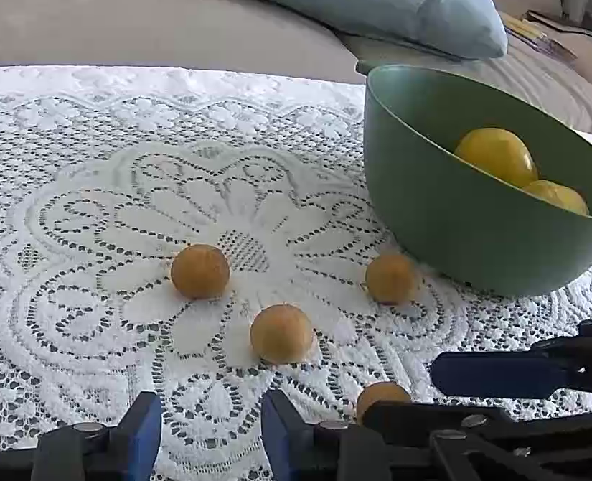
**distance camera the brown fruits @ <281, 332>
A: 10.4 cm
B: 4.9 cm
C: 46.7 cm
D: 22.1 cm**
D

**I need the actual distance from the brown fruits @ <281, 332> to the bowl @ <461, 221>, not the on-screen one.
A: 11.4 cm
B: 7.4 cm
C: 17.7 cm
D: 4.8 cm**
A

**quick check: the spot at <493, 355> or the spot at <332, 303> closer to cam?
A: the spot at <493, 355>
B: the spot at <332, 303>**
A

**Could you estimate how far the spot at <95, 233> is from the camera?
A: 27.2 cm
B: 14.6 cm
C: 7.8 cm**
A

